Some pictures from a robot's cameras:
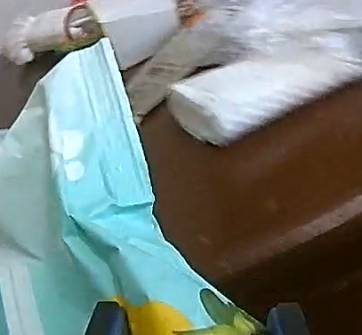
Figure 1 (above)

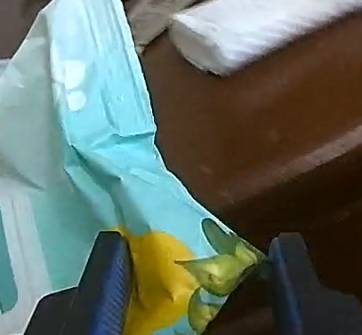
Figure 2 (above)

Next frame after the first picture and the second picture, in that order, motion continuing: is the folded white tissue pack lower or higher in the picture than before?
higher
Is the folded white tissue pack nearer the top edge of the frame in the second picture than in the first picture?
yes
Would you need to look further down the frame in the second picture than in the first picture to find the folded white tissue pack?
no
